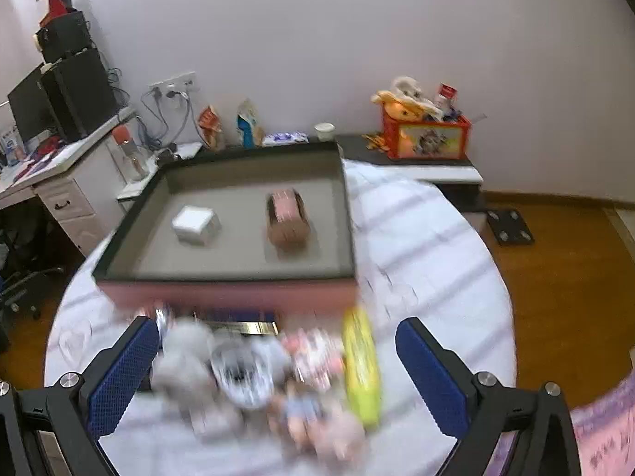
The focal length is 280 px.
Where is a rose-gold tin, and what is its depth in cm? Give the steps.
Pixel: (288, 220)
Endpoints: (288, 189), (288, 252)
Apparent size = 252 - 189 = 63 px
Real size ≈ 7.2 cm
Depth = focal length × real size / apparent size = 280 × 7.2 / 63 = 32.0 cm
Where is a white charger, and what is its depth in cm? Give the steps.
Pixel: (196, 225)
Endpoints: (192, 245), (198, 206)
Apparent size = √((198 - 192)² + (245 - 206)²) = 39 px
Real size ≈ 5.2 cm
Depth = focal length × real size / apparent size = 280 × 5.2 / 39 = 37.3 cm
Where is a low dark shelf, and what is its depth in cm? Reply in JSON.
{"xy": [435, 162], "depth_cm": 92.6}
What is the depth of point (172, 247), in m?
0.363
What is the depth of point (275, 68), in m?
1.020
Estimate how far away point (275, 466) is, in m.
0.166
